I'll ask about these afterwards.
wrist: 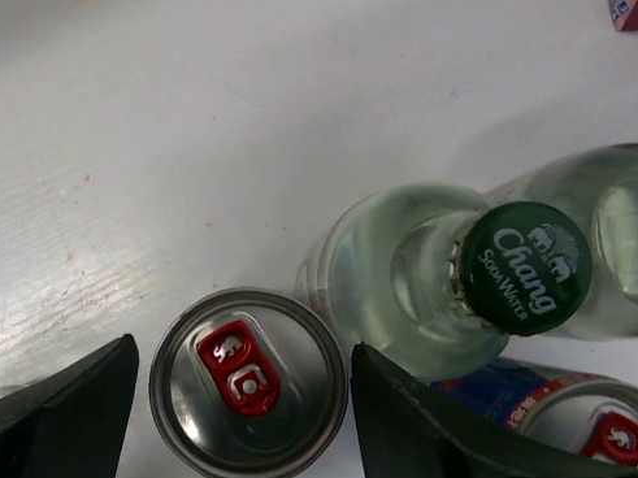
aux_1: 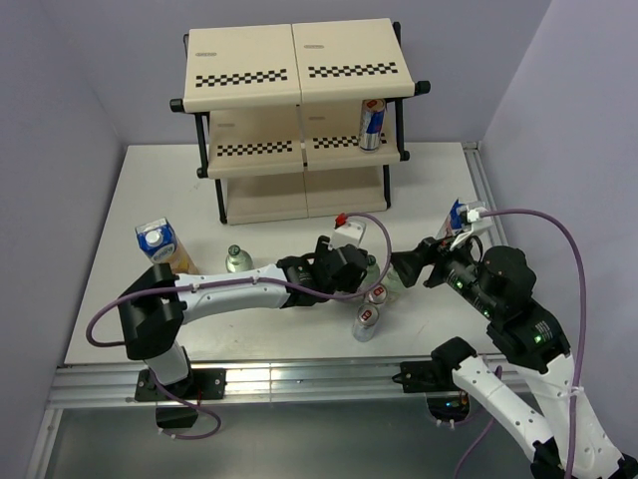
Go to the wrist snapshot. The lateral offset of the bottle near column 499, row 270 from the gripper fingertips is 51 mm right.
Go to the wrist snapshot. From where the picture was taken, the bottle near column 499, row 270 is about 96 mm away.
